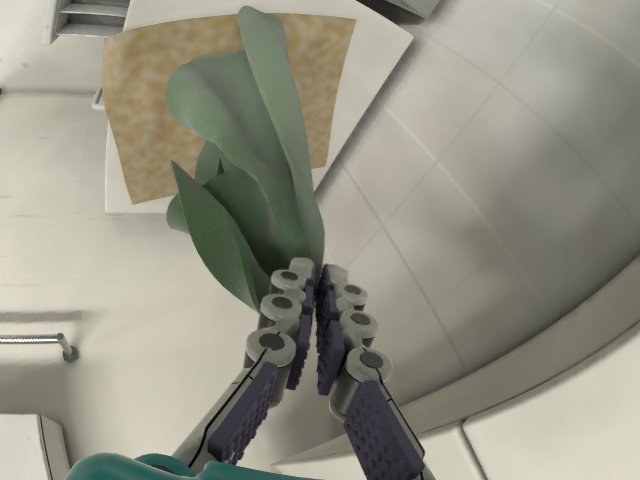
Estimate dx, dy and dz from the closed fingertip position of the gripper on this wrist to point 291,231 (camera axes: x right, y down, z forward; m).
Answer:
(-0.015, -0.032, 0.041)

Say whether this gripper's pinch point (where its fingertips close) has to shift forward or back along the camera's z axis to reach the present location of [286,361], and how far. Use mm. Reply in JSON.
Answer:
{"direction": "back", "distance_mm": 64}

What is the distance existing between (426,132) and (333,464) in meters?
0.61

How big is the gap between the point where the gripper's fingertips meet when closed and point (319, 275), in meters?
0.01

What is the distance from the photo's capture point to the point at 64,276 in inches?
21.97

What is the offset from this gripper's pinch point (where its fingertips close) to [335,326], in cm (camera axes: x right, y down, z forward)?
(0.8, 0.3, -4.2)

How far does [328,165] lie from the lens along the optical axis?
31.51 inches

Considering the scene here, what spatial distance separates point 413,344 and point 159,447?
0.57 m

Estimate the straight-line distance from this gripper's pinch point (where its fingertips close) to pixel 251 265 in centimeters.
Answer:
4.2

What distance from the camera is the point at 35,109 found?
2.581 feet

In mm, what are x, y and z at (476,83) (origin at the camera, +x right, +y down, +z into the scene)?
(298, -298, 485)

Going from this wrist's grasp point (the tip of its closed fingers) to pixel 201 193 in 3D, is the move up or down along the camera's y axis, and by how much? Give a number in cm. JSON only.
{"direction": "up", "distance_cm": 5.7}

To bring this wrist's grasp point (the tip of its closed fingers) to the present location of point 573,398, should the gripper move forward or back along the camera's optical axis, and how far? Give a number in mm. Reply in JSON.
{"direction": "back", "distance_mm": 25}

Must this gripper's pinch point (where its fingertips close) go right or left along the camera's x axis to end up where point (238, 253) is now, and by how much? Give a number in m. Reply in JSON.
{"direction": "left", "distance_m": 0.043}

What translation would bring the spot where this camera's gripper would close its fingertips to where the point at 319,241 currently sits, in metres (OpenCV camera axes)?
(0.002, -0.026, 0.022)

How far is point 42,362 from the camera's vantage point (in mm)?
419

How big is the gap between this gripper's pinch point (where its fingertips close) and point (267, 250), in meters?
0.07

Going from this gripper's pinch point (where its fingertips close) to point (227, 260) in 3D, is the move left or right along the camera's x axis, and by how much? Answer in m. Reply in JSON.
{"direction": "left", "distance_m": 0.051}

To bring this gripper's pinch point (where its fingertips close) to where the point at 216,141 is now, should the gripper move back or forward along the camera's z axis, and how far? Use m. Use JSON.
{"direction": "forward", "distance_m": 0.062}

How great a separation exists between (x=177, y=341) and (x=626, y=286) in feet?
2.56
